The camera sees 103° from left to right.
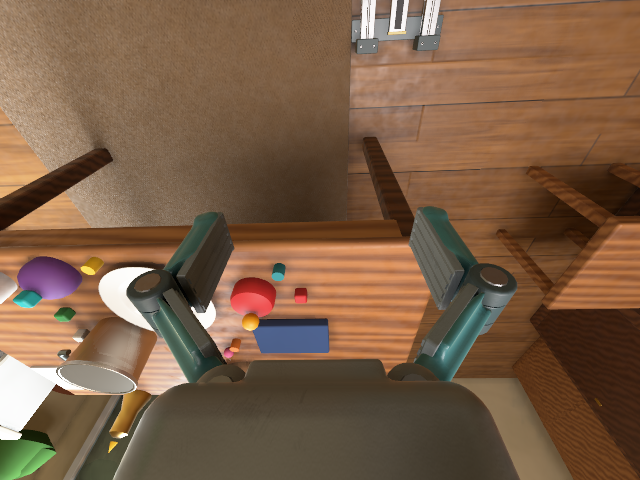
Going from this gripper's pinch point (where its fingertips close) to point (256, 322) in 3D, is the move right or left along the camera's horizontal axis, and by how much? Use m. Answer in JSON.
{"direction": "left", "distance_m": 0.138}

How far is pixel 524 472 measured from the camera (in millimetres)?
2028

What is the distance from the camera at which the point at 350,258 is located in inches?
21.10

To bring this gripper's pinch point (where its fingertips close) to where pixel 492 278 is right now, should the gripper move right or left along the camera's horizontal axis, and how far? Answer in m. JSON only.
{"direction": "right", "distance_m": 0.059}

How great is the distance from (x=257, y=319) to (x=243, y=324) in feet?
0.100

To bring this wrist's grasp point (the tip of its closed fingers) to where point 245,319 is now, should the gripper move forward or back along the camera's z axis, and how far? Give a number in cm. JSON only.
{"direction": "forward", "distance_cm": 41.7}

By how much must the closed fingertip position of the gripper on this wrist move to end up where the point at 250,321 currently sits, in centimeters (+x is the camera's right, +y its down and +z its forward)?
(-14.9, 18.1, 41.5)

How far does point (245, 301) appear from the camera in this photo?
0.556 meters

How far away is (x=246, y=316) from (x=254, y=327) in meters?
0.029

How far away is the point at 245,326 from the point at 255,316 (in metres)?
0.028

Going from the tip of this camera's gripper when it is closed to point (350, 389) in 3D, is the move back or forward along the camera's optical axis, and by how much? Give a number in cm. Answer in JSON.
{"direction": "back", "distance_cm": 8.4}

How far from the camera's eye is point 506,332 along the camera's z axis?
6.700 ft

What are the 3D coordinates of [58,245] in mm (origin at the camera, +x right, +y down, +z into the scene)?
(-564, 12, 554)

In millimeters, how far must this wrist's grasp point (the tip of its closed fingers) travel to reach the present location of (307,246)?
386

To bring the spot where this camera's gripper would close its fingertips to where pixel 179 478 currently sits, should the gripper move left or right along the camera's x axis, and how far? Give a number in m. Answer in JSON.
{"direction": "left", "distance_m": 0.023}

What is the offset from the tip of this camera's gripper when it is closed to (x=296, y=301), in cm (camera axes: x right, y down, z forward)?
(-5.4, 14.7, 45.0)

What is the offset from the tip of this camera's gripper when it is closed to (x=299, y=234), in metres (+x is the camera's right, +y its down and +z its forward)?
(-0.047, -0.006, 0.456)

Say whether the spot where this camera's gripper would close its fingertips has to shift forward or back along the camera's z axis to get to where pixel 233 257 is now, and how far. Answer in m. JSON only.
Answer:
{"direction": "forward", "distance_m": 0.403}

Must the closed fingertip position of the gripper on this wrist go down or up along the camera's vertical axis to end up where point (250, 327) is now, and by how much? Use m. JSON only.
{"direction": "down", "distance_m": 0.194}

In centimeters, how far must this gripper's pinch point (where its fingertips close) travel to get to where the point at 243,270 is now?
46.5
